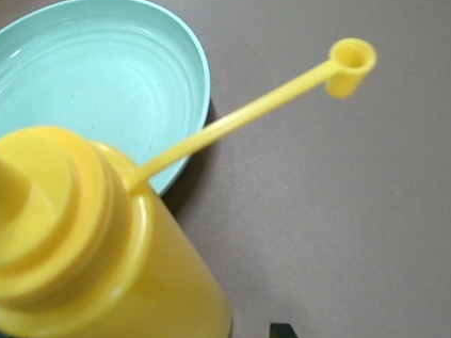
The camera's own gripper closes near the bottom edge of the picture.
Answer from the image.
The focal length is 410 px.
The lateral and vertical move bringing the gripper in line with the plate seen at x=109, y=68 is 38 mm to the left and 125 mm up.
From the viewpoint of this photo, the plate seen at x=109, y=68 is 295 mm away.
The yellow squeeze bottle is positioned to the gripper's left.
